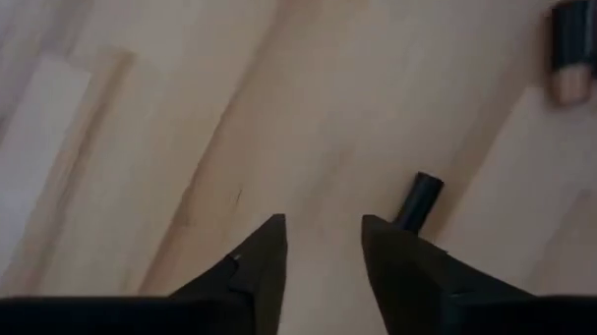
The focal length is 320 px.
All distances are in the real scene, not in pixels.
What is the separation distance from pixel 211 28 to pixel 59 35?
0.107 meters

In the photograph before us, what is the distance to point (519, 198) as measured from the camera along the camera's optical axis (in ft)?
0.543

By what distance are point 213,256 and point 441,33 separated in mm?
180

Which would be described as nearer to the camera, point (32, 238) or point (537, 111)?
point (537, 111)

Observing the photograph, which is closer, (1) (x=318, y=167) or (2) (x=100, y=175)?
(1) (x=318, y=167)

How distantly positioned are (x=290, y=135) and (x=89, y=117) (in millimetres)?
134

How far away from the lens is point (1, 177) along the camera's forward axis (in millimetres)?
214

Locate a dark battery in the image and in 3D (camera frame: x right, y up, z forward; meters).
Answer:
(417, 200), at (0.063, -0.018, 0.169)

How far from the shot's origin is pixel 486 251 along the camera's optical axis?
16.8cm

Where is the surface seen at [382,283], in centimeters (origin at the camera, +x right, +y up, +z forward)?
(2.3, -3.2, 8.7)

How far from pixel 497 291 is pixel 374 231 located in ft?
0.120

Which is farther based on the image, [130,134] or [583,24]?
[130,134]

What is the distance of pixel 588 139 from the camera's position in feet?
0.528

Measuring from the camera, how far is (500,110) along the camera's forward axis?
0.167 meters

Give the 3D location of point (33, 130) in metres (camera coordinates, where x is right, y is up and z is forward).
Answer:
(-0.178, 0.025, 0.210)

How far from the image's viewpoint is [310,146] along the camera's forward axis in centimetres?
18.2

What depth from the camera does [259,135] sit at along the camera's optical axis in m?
0.186

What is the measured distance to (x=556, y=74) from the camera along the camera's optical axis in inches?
6.12
